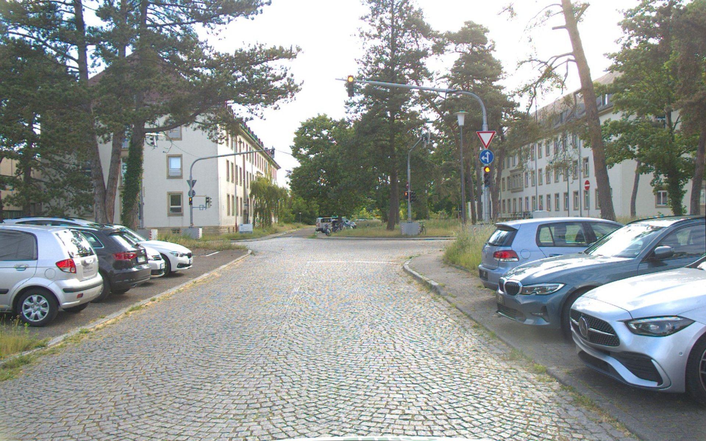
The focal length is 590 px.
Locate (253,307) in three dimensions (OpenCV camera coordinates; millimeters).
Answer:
(-1893, 1557, 10707)

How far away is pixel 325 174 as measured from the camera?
6901cm

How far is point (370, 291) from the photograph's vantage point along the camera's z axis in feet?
42.4

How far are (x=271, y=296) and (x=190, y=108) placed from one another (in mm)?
22053

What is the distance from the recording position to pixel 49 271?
9.06 meters

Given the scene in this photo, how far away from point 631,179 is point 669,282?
5948 centimetres

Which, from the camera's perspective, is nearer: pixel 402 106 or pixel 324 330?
pixel 324 330

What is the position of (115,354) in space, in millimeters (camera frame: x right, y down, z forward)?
(-2965, 1595, 7242)

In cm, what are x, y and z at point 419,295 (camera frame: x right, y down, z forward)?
(127, 157, 1242)

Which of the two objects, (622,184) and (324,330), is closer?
(324,330)

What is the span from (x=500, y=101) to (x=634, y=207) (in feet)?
47.4

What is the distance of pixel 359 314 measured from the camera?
9566 mm

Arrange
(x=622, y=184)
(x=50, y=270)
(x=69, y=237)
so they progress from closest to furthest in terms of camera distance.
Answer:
(x=50, y=270)
(x=69, y=237)
(x=622, y=184)

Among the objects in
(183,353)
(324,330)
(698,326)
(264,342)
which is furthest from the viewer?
(324,330)

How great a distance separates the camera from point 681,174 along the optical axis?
3388 centimetres

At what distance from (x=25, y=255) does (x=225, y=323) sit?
3.23 metres

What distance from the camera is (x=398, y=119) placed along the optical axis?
5518 cm

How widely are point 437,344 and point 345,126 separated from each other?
47794 millimetres

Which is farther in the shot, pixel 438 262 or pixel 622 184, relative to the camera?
pixel 622 184

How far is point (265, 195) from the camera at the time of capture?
7667 centimetres

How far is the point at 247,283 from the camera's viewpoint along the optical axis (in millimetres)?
15094

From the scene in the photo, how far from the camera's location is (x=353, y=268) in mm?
19035

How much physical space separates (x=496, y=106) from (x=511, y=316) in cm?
4023
